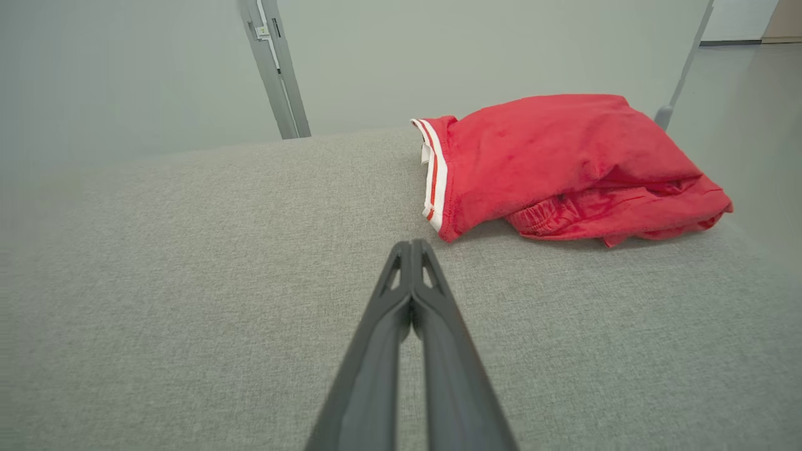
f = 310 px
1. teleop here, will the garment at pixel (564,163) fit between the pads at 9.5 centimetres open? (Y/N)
N
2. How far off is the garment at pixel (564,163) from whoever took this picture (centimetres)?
About 23.5 centimetres from the camera.
